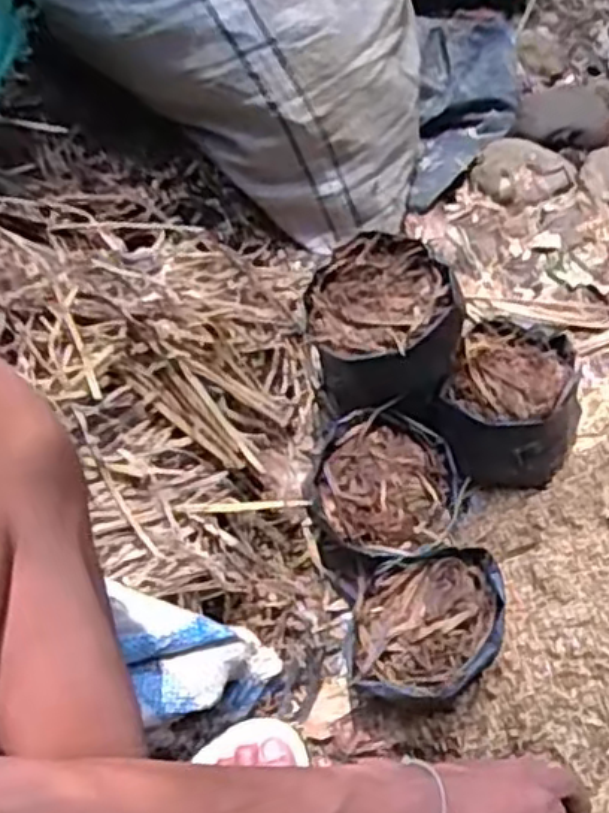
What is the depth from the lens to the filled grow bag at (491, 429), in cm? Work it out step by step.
Opposite edges: (499, 317), (499, 490)
Actual span across the view ≈ 14.0 cm
Span in pixels = 490 - 317 = 173 px
Focal length ≈ 890 px
Depth = focal length × actual span / span in pixels = 890 × 14.0 / 173 = 72.0 cm
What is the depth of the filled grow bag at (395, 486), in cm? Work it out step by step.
Opposite edges: (356, 413), (356, 582)
Actual span across the view ≈ 13.4 cm
Span in pixels = 582 - 413 = 169 px
Depth = focal length × actual span / span in pixels = 890 × 13.4 / 169 = 70.6 cm
